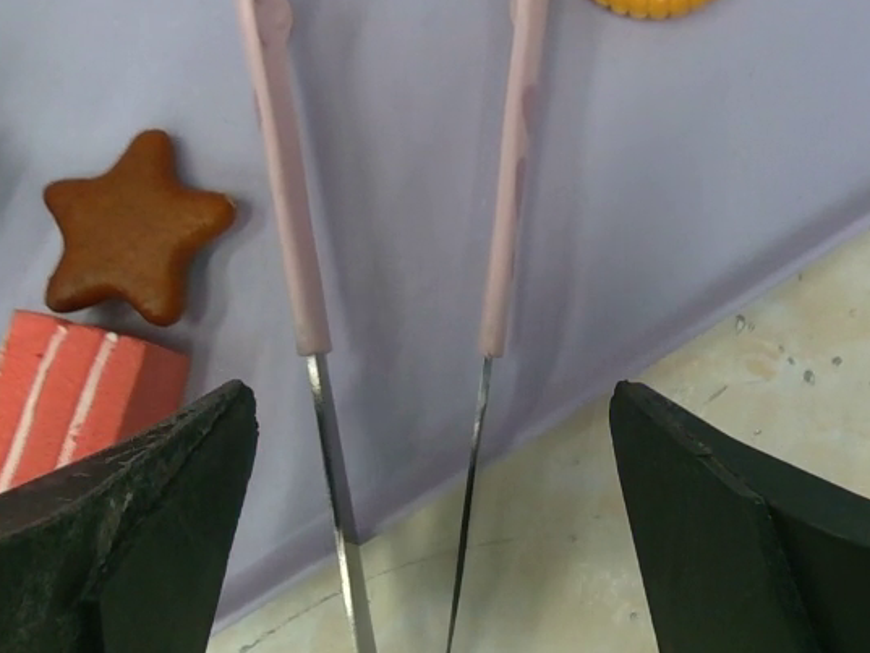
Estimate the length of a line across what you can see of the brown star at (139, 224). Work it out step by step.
Actual span ≈ 4.4 cm
Opposite edges: (139, 135), (139, 311)
Span in the image = 311 - 135 = 176 px
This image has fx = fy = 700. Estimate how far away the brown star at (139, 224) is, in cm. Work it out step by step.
Distance = focal length * actual span / span in the image = 700 * 4.4 / 176 = 17.5 cm
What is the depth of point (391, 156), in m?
0.177
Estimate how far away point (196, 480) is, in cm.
11.3
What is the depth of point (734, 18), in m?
0.173
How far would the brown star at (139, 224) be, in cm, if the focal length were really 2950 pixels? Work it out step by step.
Distance = focal length * actual span / span in the image = 2950 * 4.4 / 176 = 73.8 cm
